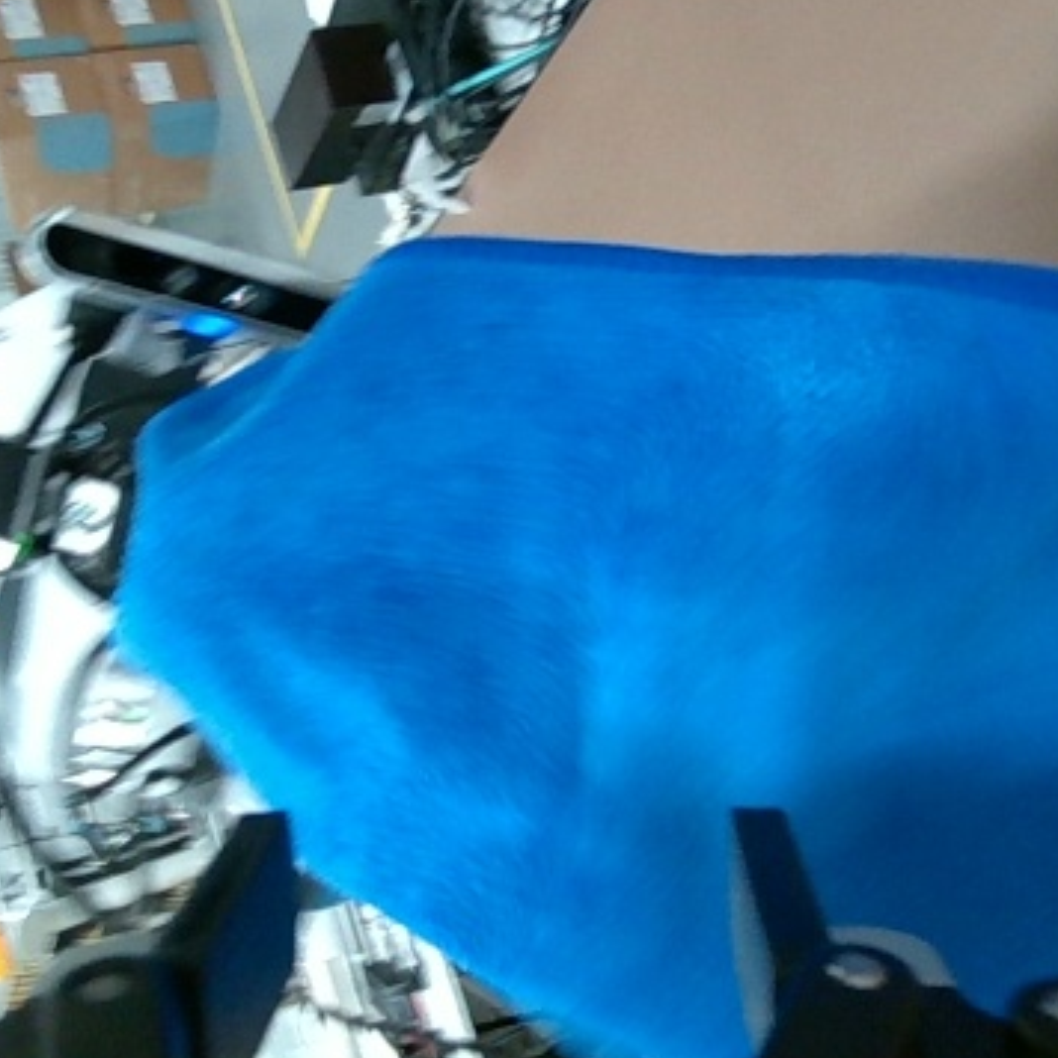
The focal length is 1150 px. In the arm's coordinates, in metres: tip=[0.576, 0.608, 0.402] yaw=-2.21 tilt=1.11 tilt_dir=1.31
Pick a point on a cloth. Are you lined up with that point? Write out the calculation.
Cloth: pixel (1008, 572)
Spot straight below the gripper: (737, 765)
Error right in the picture ≈ 0.006 m
Error up in the picture ≈ 0.024 m
Picture right, in the arm's axes = (cos(yaw), sin(yaw)) = (cos(-2.21), sin(-2.21)) = (-0.597, -0.803)
Picture up, in the arm's axes = (-sin(yaw), cos(yaw)) = (0.803, -0.597)
Move = error right * picture right + error up * picture up = 0.006 * (-0.597, -0.803) + 0.024 * (0.803, -0.597) = (0.016, -0.019) m
Target = tip + move = (0.576, 0.608) + (0.016, -0.019) = (0.592, 0.589) m
Distance to move = sqrt(0.016^2 + (-0.019)^2) = 0.025 m
Lined up (within 0.02 m)? 0.025 >= 0.02, so no
